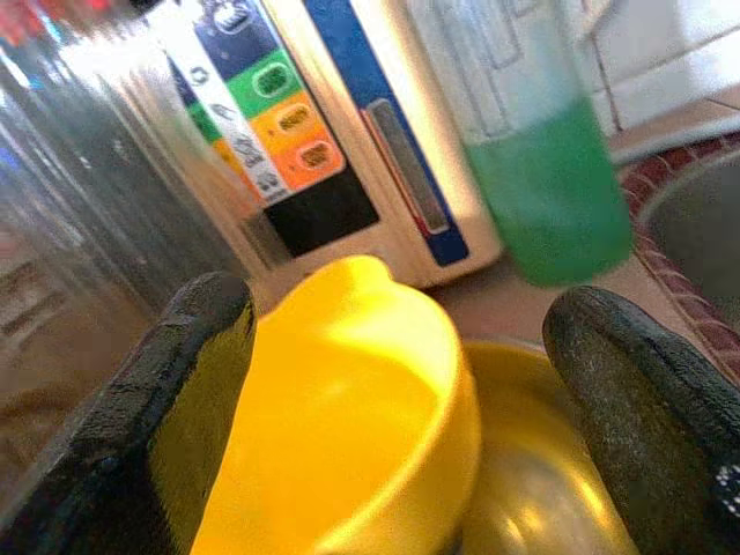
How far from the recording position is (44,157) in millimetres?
187

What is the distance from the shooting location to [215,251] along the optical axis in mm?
250

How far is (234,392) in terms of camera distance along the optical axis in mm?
88

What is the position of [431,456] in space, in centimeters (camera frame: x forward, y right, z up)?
(10.8, 1.3, -4.2)

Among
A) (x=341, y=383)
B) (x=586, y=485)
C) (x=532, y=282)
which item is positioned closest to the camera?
(x=586, y=485)

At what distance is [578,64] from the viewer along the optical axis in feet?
0.67

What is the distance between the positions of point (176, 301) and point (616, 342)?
79mm

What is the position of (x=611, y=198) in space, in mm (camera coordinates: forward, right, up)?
(223, 115, 39)

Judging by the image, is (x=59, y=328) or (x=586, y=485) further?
(x=59, y=328)

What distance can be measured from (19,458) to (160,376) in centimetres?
16.2

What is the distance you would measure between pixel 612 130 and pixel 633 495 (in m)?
0.37

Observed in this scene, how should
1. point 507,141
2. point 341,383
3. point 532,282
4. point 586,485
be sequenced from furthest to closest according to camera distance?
point 532,282, point 507,141, point 341,383, point 586,485

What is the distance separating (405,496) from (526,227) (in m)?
0.16

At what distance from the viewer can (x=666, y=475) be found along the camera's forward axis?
0.212ft

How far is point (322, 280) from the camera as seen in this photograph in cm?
19.8

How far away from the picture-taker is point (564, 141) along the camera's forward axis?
8.06 inches

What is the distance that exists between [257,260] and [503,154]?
0.14 m

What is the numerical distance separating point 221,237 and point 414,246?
0.340ft

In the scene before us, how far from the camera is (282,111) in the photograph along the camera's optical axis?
0.727ft

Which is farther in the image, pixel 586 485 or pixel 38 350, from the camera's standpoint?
pixel 38 350

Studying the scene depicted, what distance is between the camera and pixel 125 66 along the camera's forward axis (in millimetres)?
204

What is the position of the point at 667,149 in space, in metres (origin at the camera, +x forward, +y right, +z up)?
(0.304, 0.194, 0.085)
